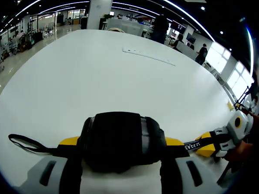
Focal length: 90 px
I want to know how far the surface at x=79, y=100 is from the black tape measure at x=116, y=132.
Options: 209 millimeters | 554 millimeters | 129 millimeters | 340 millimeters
129 millimeters
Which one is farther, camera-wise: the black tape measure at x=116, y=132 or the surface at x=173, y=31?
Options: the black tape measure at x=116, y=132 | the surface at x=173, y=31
the surface at x=173, y=31
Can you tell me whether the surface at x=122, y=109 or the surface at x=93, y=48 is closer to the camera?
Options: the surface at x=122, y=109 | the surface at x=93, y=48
the surface at x=122, y=109
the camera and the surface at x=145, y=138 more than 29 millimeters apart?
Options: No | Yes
Yes
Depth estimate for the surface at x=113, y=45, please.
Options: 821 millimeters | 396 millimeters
396 millimeters
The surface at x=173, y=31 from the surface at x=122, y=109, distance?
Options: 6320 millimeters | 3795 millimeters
3795 millimeters
